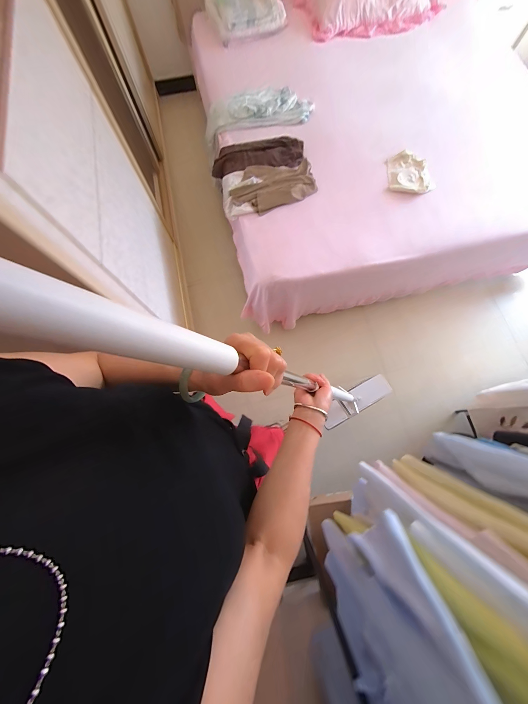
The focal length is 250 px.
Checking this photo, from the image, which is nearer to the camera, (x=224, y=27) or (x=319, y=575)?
(x=319, y=575)

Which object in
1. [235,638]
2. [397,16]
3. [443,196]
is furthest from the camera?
[397,16]

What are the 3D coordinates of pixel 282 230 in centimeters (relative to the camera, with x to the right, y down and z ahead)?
(8.3, -54.8, 114.0)

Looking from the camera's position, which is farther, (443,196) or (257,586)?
(443,196)

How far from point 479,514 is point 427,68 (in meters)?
2.211

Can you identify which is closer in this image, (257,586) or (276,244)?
(257,586)

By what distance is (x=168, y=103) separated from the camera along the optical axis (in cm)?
203.7

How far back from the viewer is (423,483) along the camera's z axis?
667 millimetres

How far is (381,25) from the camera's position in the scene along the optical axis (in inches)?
58.48

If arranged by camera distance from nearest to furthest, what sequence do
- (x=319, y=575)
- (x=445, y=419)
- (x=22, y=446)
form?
(x=22, y=446) < (x=319, y=575) < (x=445, y=419)

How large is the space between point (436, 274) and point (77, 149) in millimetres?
1487

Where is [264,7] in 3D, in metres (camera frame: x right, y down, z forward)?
(0.001, -1.897, 1.391)

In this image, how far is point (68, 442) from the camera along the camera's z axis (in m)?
0.334

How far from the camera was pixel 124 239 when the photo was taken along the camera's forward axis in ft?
2.587

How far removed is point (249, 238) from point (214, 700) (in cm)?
122.8

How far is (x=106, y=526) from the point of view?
315 millimetres

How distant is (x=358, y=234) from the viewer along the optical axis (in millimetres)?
1122

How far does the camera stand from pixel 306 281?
112.5 cm

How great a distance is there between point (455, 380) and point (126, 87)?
7.603 feet

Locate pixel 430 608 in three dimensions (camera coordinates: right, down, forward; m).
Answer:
(0.209, 0.322, 0.317)

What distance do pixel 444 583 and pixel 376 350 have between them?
1.153 m

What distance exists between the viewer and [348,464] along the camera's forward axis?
1.208 meters

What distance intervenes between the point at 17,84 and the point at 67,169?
0.133 metres
